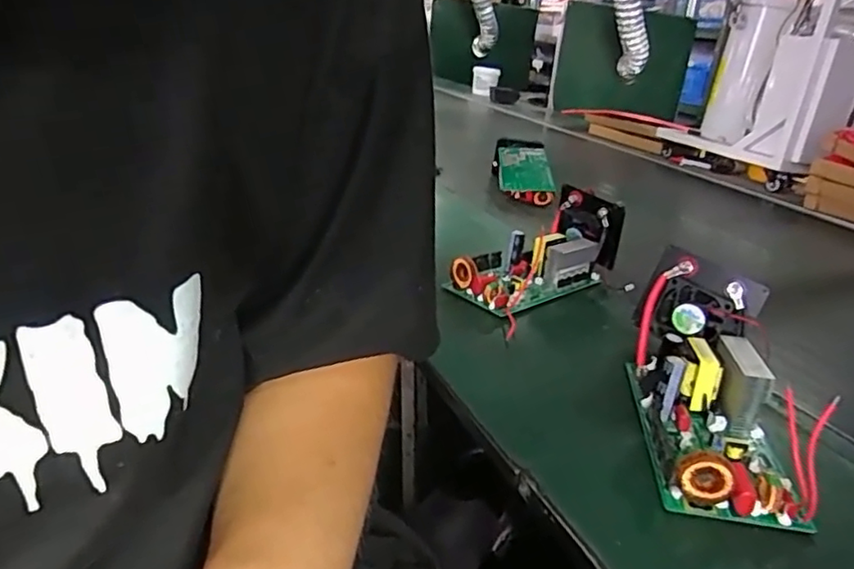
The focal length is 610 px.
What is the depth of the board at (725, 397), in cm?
49.4
